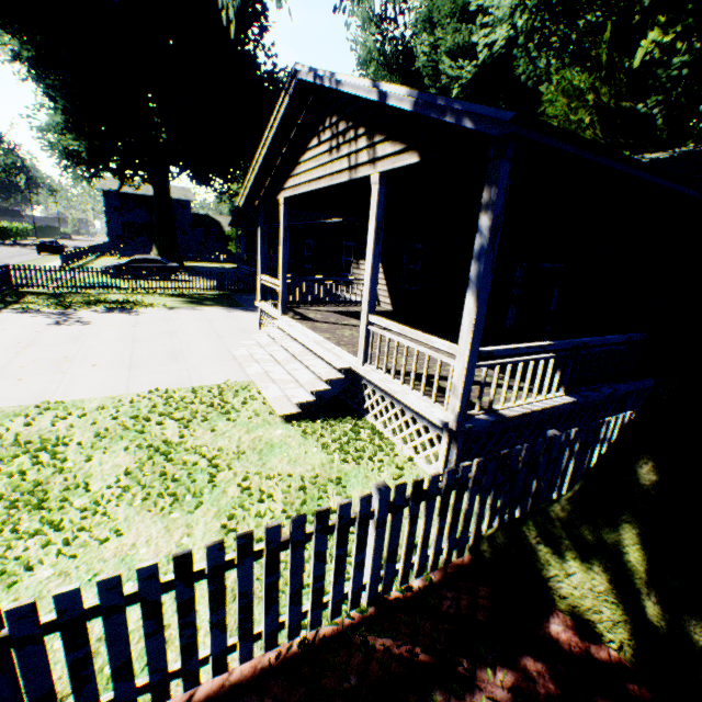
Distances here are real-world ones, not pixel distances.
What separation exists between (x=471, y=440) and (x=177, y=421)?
5046 millimetres

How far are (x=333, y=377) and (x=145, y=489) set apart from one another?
3.55 meters

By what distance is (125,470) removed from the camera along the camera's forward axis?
16.1ft

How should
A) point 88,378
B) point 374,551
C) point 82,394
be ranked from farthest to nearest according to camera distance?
point 88,378, point 82,394, point 374,551

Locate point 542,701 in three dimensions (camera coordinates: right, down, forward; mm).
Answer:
(1474, 2699, 2703)

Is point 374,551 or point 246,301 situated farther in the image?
point 246,301

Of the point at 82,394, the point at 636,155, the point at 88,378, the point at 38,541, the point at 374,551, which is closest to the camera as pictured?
the point at 374,551

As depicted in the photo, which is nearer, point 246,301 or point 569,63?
point 569,63

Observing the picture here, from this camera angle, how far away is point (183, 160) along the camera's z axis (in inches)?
1246

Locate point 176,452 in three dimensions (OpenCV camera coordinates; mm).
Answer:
(-2685, 1557, 5387)

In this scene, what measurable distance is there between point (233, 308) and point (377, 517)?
51.7ft

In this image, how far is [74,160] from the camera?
32.0 metres

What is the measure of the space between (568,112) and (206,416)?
16549 millimetres

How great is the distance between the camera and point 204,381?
8227mm

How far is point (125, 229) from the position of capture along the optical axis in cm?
4647

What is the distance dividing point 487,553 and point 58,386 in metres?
8.52

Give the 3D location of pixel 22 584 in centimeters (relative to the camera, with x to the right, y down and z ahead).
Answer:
(-306, 217, 327)

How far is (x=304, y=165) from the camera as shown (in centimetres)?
856

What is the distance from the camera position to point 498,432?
5453 millimetres

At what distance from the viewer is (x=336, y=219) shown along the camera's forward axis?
50.3 feet

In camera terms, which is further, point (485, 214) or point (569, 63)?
point (569, 63)

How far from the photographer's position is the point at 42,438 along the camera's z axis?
5488 mm

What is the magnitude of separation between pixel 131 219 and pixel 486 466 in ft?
183
